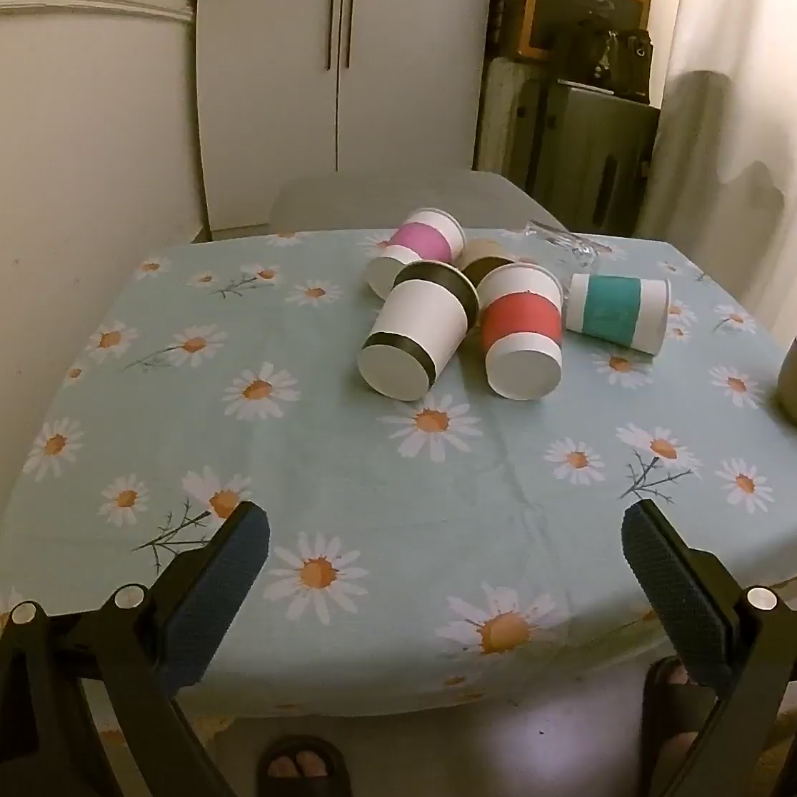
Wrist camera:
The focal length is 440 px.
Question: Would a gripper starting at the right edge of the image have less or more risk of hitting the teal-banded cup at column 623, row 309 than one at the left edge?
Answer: more

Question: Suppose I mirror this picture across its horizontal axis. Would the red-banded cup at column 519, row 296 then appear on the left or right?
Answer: right

